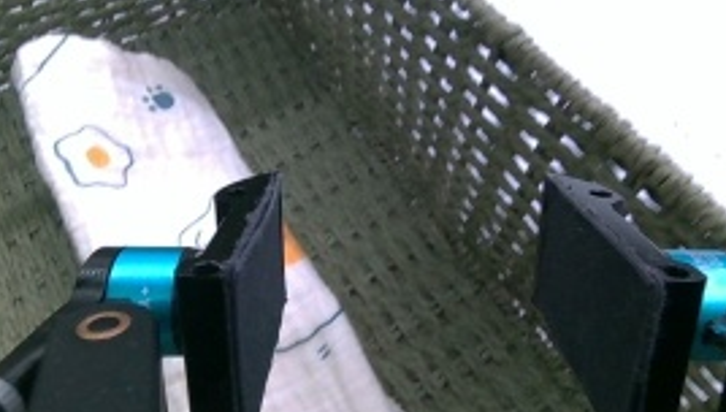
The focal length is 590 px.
Checking: how far is the spot at pixel (654,128) from my camera right now? In metres, please. Round it. Digits only.

0.30

How far from the camera would you say the folded white cloth located at (136,177) is? In metres, please. Round it. Digits only.

0.24

Quick one: depth of the green woven basket located at (418,98)? In metres, please. Round it. Digits only.

0.23

How far away does the spot at pixel (654,52) sit from the point where this was shot? In metres, please. Round it. Digits only.

0.33

What depth would a depth sensor at the camera report for the spot at pixel (581,399)? In metres, please. Round it. Digits only.

0.22

how far away is the spot at pixel (77,196) from the camera in this shot
In metres, please. Round it. Digits only.

0.23

Range to the spot at pixel (107,294)? In metres, please. Round it. Digits only.

0.08

